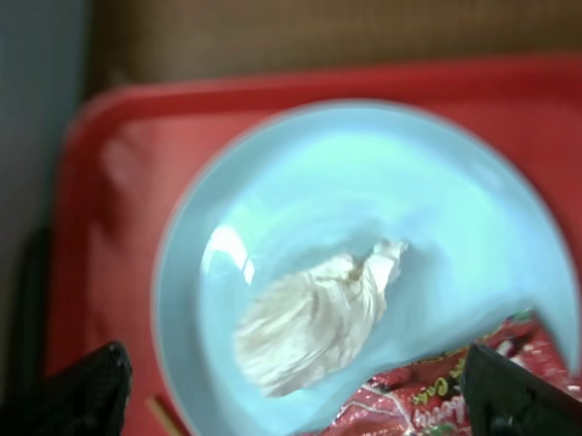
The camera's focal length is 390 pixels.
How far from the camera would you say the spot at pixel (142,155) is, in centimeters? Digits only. 22.6
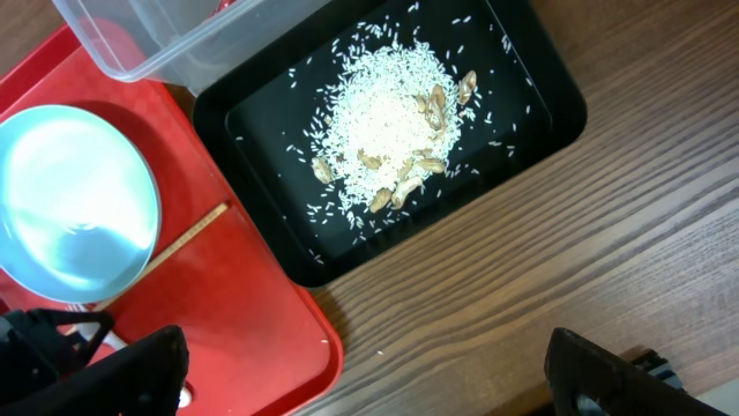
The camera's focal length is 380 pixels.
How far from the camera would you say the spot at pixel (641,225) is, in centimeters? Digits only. 32.4
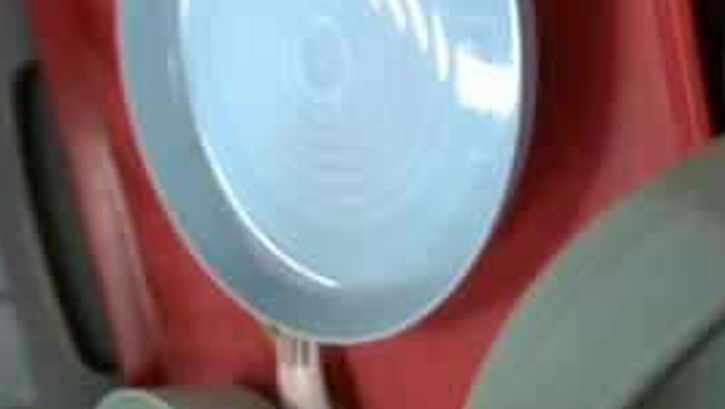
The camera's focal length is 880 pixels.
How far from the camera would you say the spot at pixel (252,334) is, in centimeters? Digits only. 36.0
